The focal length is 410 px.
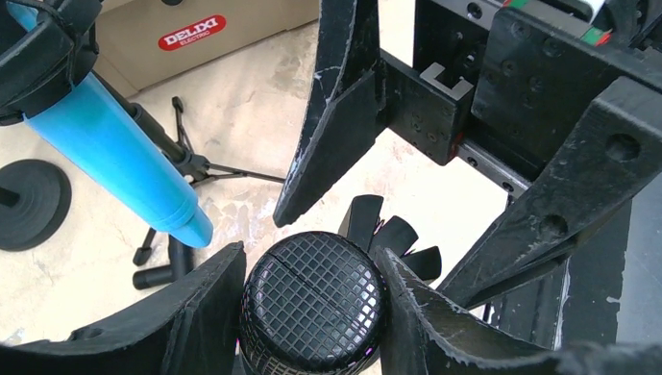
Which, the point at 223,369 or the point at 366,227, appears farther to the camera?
the point at 366,227

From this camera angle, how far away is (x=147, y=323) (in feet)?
0.26

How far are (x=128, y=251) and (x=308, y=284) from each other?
1.359 feet

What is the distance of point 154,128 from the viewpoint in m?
0.35

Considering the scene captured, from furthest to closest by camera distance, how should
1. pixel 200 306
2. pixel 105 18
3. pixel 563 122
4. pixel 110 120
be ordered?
pixel 105 18 → pixel 110 120 → pixel 563 122 → pixel 200 306

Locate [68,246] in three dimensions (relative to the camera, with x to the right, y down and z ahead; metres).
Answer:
(-0.295, 0.067, 0.462)

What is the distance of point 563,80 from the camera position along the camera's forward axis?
0.390 feet

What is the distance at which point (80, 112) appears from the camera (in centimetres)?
16.7

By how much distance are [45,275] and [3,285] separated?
50mm

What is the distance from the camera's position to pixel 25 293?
17.67 inches

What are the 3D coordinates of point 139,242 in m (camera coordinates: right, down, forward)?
(-0.211, 0.061, 0.455)

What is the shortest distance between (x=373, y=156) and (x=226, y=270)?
359mm

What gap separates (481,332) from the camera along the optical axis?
0.255ft

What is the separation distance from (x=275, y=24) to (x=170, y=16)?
0.414 feet

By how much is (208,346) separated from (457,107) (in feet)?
0.41

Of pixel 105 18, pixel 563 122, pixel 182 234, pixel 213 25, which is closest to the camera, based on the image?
pixel 563 122

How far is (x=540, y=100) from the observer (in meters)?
0.13

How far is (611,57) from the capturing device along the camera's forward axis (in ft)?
0.34

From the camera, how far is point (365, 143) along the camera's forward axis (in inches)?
8.14

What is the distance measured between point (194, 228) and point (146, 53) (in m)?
0.30

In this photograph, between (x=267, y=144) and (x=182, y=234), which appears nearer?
(x=182, y=234)

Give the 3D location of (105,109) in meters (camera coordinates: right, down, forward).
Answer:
(-0.098, -0.034, 0.178)

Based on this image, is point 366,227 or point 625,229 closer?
point 366,227
